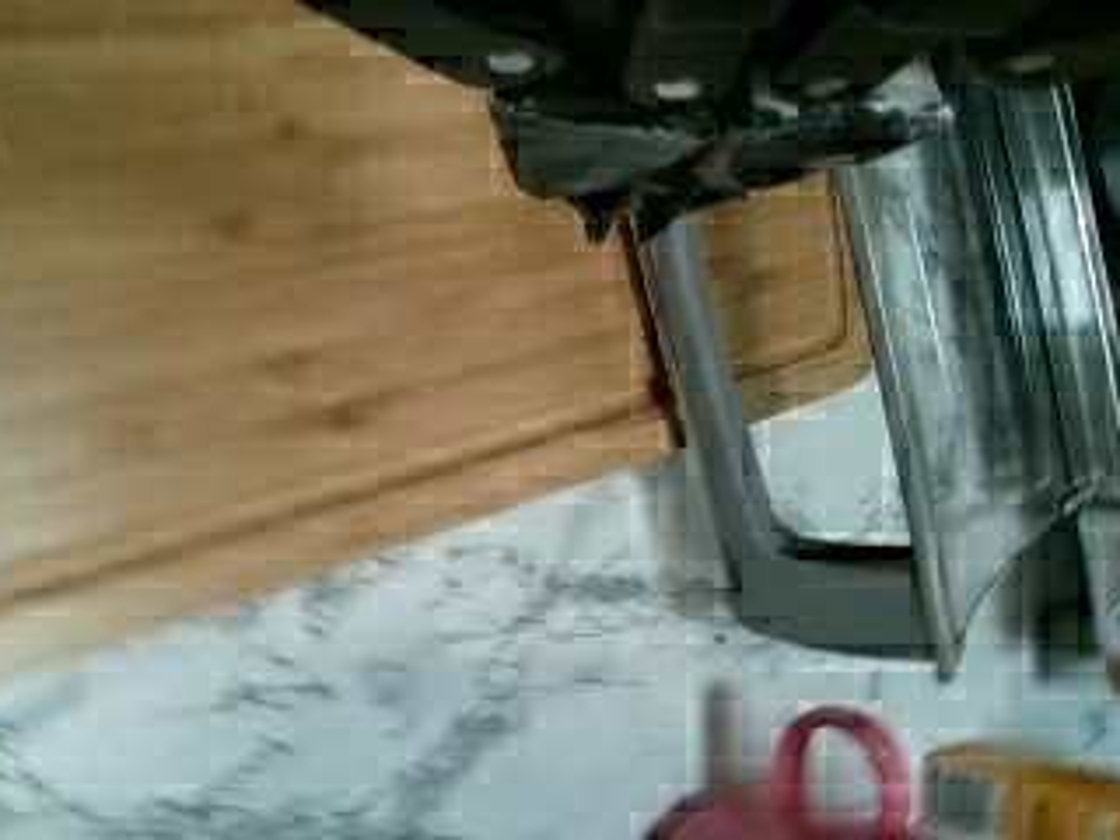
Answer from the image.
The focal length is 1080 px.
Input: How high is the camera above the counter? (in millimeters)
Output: roughly 256 mm
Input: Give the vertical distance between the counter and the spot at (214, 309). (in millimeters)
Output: roughly 15 mm
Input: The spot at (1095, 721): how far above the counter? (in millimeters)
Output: roughly 0 mm
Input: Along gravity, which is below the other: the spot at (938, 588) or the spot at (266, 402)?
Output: the spot at (266, 402)
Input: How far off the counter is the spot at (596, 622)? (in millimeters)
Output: roughly 0 mm
